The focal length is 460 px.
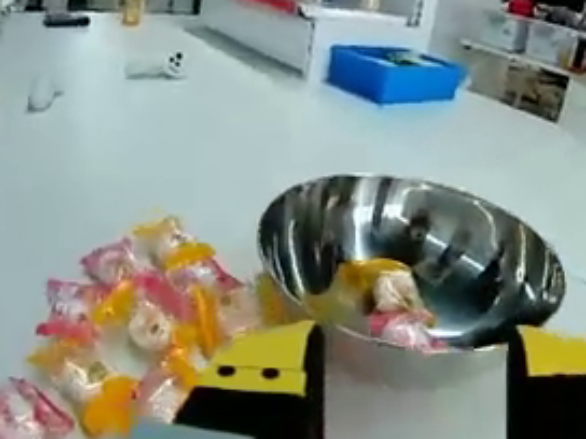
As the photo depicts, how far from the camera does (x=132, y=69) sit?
85.7cm

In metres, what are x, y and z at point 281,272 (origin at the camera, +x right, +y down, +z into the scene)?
(-0.009, 0.034, 0.294)

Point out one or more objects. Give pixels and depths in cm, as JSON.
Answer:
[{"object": "bowl", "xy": [406, 257], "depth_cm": 34.7}]

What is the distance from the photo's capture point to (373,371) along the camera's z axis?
23.9 centimetres

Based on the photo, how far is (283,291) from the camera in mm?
242

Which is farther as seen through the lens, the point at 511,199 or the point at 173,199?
the point at 511,199

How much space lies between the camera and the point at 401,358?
0.701ft

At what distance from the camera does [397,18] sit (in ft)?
3.48

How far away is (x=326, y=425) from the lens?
0.862 feet

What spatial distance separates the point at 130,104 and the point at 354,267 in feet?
1.73

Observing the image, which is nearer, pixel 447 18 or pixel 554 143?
pixel 554 143

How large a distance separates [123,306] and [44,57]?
85.4 cm

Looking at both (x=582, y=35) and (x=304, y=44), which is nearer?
(x=304, y=44)

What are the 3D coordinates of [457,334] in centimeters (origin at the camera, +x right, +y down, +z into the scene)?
(11.3, 8.8, 31.1)

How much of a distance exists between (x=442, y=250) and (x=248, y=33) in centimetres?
103.8

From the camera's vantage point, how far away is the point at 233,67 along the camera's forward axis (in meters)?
1.03

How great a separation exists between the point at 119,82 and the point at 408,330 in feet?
2.36

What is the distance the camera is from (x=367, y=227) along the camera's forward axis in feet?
1.17
